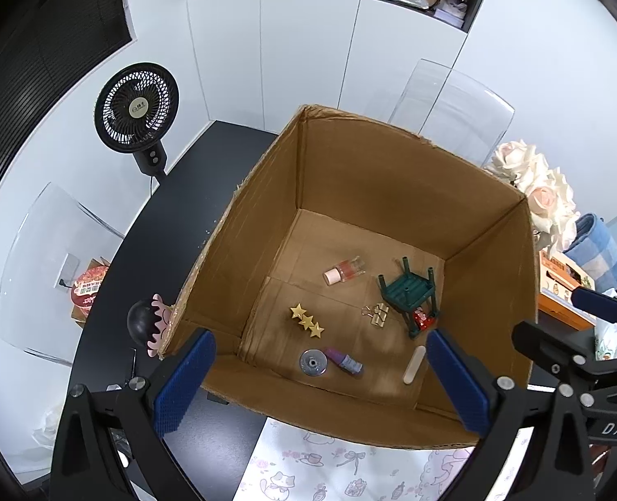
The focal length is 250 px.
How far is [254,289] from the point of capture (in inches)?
12.89

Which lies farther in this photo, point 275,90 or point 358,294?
point 275,90

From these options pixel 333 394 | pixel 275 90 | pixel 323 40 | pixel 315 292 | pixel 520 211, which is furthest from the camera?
pixel 275 90

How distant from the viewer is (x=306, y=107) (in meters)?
0.230

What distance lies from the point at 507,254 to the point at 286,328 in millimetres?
302

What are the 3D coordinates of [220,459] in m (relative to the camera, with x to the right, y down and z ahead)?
(-0.136, 0.307, 0.259)

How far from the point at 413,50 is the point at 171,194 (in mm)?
966

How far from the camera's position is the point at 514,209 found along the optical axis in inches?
8.92

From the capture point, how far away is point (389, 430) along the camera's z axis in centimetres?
14.8

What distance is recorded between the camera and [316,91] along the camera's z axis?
3.374 ft

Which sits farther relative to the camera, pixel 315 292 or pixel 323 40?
pixel 323 40

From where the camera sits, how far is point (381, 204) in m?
0.334

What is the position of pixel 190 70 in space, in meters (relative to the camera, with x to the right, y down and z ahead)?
(-0.655, -0.978, 0.998)

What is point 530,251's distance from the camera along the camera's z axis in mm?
185

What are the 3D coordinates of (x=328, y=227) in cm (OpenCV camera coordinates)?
(3.3, -3.6, 40.2)

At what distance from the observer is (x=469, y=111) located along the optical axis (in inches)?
27.32

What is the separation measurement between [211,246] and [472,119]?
3.332ft

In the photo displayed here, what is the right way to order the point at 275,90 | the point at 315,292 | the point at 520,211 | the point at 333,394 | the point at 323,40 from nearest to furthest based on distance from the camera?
the point at 520,211, the point at 333,394, the point at 315,292, the point at 323,40, the point at 275,90

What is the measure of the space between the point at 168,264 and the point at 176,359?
36.1 centimetres

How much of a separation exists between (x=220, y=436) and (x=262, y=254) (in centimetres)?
27.6

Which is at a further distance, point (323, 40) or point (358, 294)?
point (323, 40)

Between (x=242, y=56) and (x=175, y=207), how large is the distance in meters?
0.989

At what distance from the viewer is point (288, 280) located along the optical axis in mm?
364
